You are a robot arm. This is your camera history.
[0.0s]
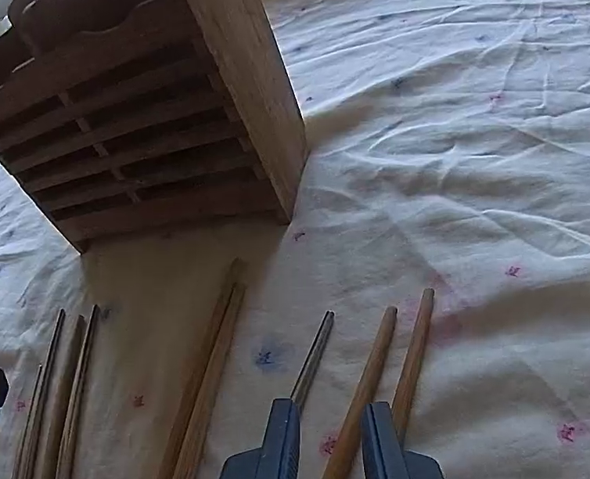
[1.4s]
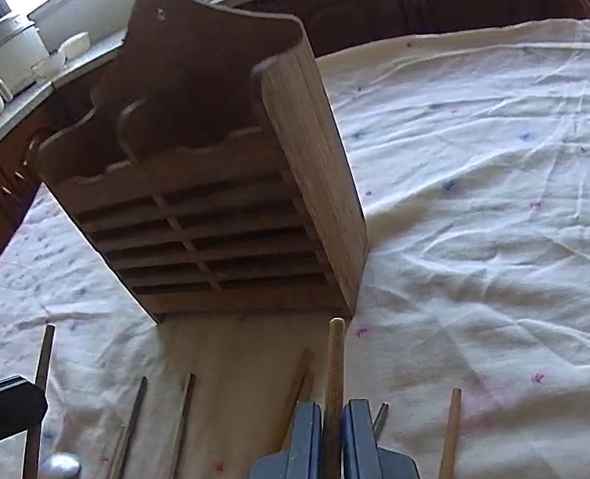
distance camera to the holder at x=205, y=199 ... 8.8 inches
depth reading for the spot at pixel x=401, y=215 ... 11.8 inches
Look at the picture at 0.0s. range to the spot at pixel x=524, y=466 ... 4.6 inches
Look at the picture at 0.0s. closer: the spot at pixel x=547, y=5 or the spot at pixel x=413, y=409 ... The spot at pixel x=413, y=409
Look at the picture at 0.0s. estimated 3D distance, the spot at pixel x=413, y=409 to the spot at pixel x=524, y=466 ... 1.6 inches
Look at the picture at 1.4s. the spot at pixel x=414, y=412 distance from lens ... 7.8 inches
